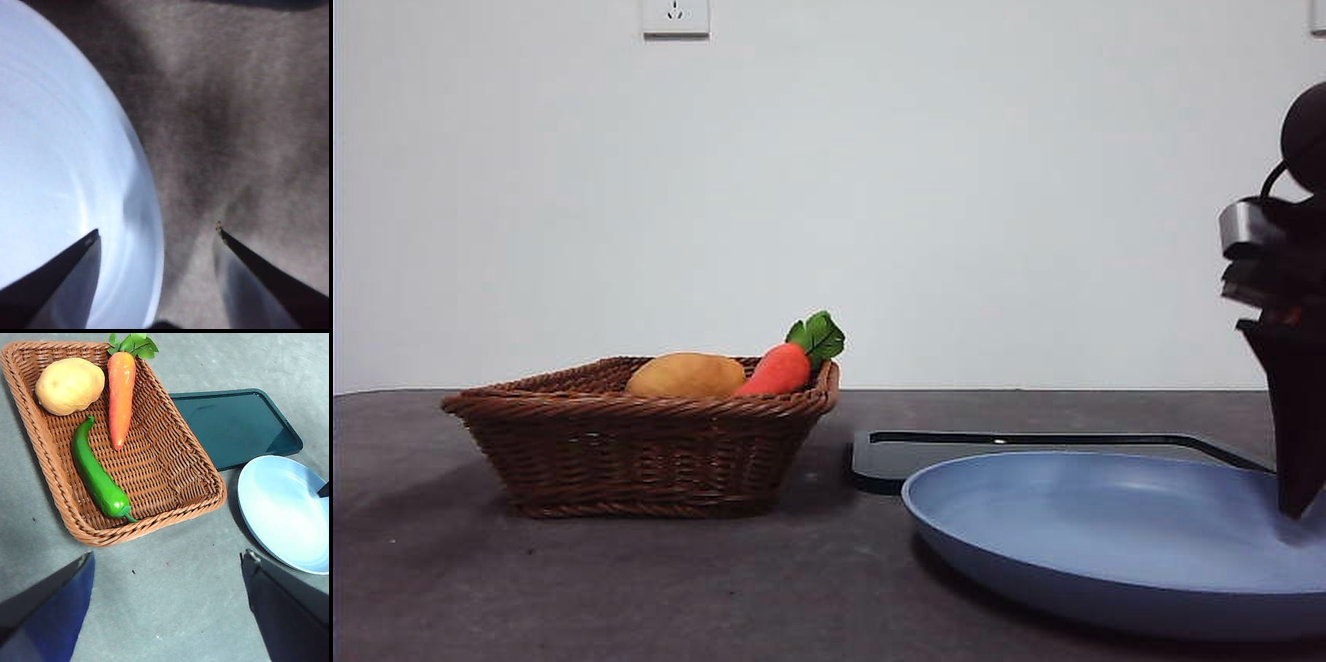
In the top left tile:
Q: How far ahead along the tool axis is the blue plate @ 6,146 from the TCP?
A) 0.070m
B) 0.024m
C) 0.041m
A: C
Q: Aligning with the blue plate @ 6,146. Lateral correction? Vertical correction?
A) 0.070m left and 0.030m down
B) 0.070m right and 0.030m down
C) 0.070m left and 0.030m up
D) 0.070m right and 0.030m up
A: C
